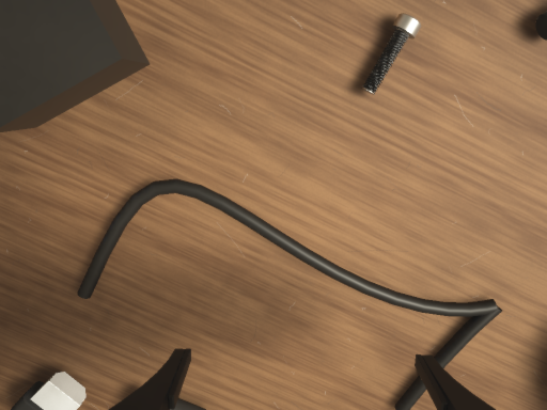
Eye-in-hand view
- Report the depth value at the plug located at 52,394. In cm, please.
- Roughly 19.2 centimeters
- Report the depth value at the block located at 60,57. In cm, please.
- Roughly 13.7 centimeters
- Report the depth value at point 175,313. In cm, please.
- Roughly 19.2 centimeters
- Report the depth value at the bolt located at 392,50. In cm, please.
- Roughly 15.3 centimeters
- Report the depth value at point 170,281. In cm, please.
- Roughly 18.8 centimeters
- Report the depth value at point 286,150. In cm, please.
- Roughly 17.1 centimeters
